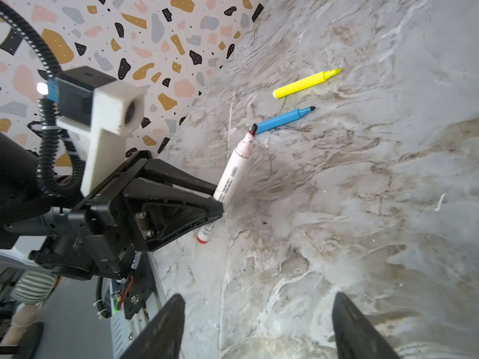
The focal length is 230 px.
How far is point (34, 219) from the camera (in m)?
0.20
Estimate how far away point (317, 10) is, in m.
0.48
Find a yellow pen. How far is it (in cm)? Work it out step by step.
Pixel: (318, 78)
Opposite edges: (274, 95), (341, 69)
Size in pixels = √((341 − 274)² + (95 − 69)²) = 72 px
True size ≈ 11.8 cm
Depth = focal length × true size / size in pixels = 230 × 11.8 / 72 = 37.7 cm
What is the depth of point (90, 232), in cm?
17.2
